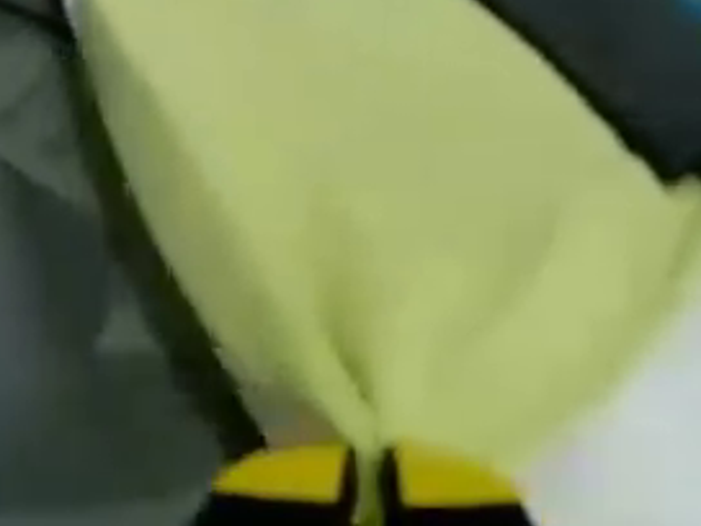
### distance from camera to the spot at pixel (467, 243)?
17.7 centimeters

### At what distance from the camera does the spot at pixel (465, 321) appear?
15.8 centimeters

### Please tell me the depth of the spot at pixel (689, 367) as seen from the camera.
16.7 centimeters

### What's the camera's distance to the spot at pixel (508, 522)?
8.5 centimeters

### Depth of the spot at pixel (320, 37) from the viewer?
23.6 centimeters

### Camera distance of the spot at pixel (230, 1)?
25.0 centimeters

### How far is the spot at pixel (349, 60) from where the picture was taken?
22.7 centimeters

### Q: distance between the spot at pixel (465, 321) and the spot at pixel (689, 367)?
9.2 centimeters

